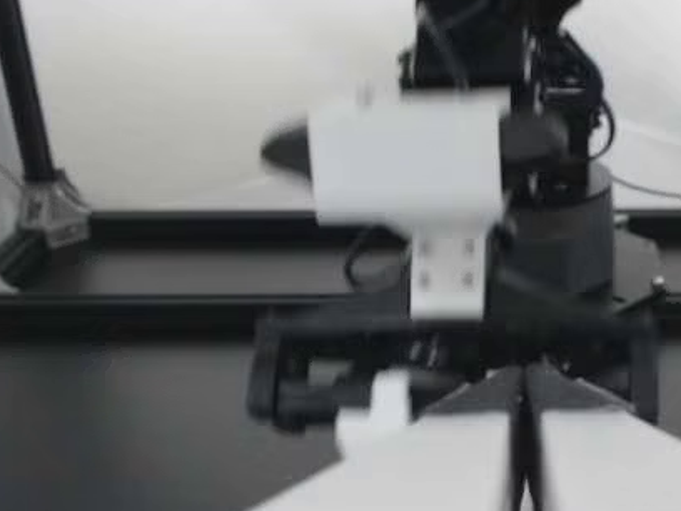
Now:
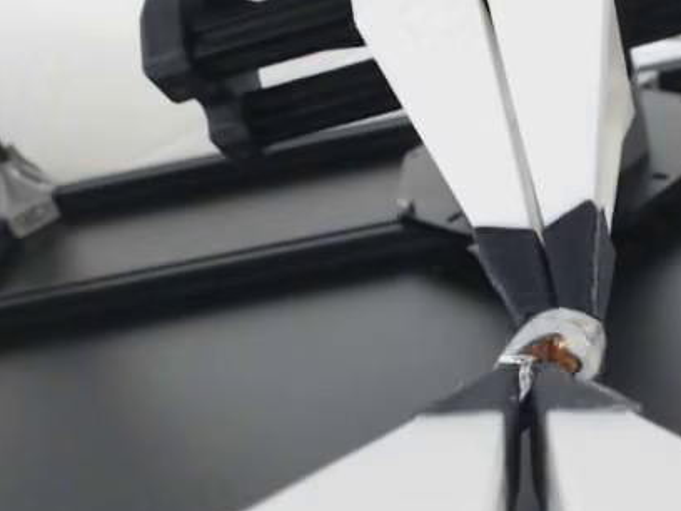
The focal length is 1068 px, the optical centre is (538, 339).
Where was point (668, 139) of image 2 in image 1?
[629, 272]
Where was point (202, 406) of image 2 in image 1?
[208, 416]
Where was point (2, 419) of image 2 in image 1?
[27, 398]
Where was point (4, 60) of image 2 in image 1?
[69, 96]
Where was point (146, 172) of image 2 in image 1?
[173, 215]
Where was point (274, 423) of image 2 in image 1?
[270, 439]
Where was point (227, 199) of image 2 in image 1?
[243, 252]
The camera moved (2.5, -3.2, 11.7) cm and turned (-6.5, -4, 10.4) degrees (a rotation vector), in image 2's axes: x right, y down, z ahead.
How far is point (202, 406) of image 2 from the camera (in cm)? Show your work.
Match in image 1: (208, 416)
Lens distortion: small
With the camera's turn undone = (208, 416) rotated by (6.5, 4, -10.4) degrees = (297, 345)
Disparity in x = 297 - 202 = 95 px
Pixels from centre = 297 - 538 = -241 px
Depth = (focal length * move right - pixels from centre * move ahead) / disparity = (1068 * 2.5 - (-241) * 11.7) / 95 = (2670 - (-2819.7)) / 95 = 5489.7 / 95 = 57.8 cm
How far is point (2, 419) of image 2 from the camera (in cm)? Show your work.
Match in image 1: (27, 398)
Lens distortion: small
With the camera's turn undone = (27, 398) rotated by (6.5, 4, -10.4) degrees = (125, 359)
Disparity in x = 125 - 2 = 123 px
Pixels from centre = 125 - 538 = -413 px
Depth = (focal length * move right - pixels from centre * move ahead) / disparity = (1068 * 2.5 - (-413) * 11.7) / 123 = (2670 - (-4832.1)) / 123 = 7502.1 / 123 = 61.0 cm
